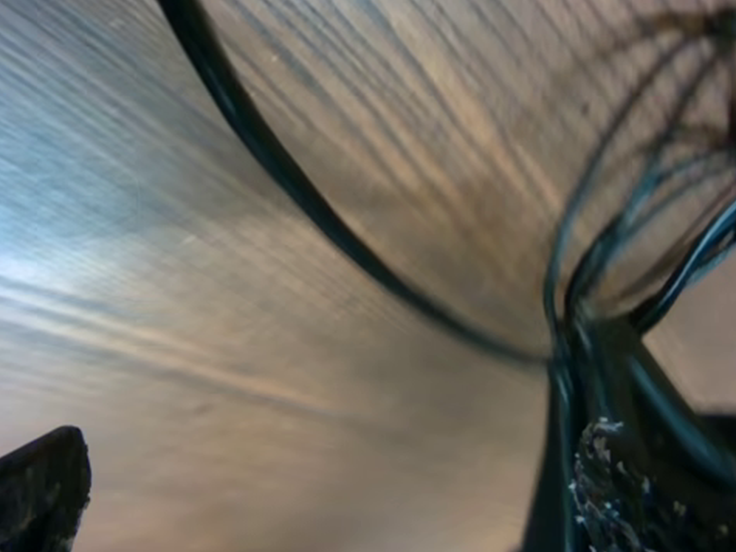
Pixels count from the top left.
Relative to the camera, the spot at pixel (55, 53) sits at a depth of 5.7 inches.
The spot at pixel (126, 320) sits 8.3 inches from the camera.
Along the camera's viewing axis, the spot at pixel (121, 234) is 7.4 inches out.
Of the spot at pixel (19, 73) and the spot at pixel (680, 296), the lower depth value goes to the spot at pixel (19, 73).
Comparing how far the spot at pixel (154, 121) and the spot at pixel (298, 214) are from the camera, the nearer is the spot at pixel (154, 121).
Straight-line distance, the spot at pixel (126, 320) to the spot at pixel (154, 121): 3.6 inches.
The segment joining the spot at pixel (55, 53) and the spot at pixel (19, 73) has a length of 0.5 inches.
